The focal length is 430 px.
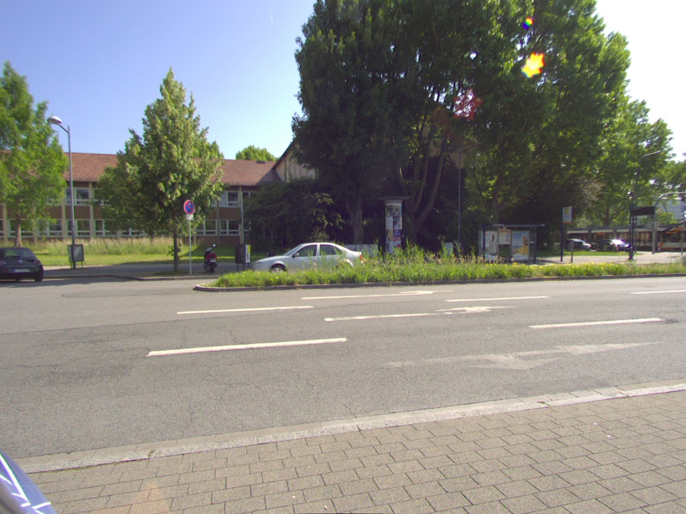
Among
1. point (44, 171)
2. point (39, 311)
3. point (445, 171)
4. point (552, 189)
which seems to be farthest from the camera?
point (445, 171)

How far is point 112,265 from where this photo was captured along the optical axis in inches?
1014

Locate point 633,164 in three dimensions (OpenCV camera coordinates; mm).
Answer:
(30519, -9462, 44755)

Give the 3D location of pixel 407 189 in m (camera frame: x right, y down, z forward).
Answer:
(5.75, -5.89, 38.29)

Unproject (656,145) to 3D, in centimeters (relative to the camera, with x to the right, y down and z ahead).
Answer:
(3547, -1221, 4804)

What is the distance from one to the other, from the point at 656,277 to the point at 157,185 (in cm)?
1930

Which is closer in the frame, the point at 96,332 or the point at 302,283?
the point at 96,332

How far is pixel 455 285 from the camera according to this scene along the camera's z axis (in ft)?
43.4

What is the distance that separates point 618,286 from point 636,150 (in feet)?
141

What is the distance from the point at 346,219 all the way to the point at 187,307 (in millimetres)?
27497

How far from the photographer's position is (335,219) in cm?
3392

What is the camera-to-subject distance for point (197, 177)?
1902 cm

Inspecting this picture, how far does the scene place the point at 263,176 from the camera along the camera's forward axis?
61347 mm

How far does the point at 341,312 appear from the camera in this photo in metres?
8.92

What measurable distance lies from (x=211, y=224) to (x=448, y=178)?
117ft

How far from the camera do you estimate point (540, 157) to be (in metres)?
33.0

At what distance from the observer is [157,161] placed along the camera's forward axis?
57.1ft

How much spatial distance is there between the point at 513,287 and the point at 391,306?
5.21m

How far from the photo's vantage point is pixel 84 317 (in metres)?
8.60

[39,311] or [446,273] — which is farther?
[446,273]

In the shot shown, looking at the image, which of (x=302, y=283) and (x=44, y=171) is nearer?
(x=302, y=283)

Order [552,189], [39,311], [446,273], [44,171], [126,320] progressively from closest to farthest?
[126,320]
[39,311]
[446,273]
[44,171]
[552,189]

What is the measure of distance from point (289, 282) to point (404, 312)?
4.92 meters
